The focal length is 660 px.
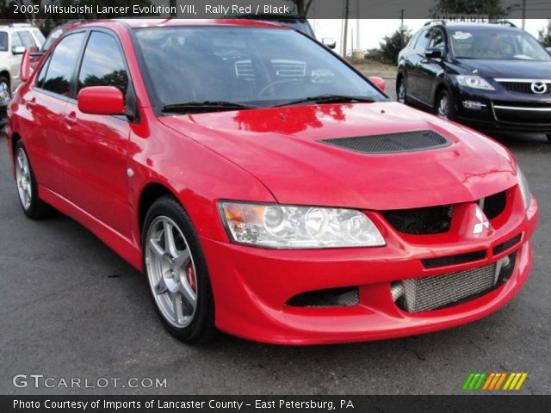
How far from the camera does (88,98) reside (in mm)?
3533

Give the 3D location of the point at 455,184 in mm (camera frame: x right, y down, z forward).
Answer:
(776, -94, 2855)

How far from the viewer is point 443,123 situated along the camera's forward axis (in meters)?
3.70

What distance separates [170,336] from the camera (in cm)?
327

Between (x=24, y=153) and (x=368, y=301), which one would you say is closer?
(x=368, y=301)

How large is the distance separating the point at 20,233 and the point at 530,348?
380 centimetres

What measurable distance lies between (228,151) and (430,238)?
0.97m

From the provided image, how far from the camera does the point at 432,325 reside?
2.78 meters

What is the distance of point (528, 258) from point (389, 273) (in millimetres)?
1119

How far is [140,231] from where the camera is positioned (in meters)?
3.53

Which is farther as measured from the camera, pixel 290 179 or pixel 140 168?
pixel 140 168

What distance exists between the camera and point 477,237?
111 inches

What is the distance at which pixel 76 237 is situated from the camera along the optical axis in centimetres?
500

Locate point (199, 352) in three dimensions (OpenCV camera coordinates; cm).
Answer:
(-36, 68, 310)

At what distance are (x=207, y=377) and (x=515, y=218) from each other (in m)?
1.58

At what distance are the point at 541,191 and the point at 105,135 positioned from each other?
170 inches

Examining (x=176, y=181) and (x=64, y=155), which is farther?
(x=64, y=155)

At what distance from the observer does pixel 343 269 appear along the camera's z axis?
2.62 m

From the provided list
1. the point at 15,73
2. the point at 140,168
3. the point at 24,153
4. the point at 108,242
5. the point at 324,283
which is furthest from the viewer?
the point at 15,73

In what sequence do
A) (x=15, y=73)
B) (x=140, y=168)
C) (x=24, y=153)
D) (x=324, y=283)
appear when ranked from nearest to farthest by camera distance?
(x=324, y=283)
(x=140, y=168)
(x=24, y=153)
(x=15, y=73)

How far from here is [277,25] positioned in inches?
183

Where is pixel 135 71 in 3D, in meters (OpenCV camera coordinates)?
(-0.78, -0.75, 3.68)

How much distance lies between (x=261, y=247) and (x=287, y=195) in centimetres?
23
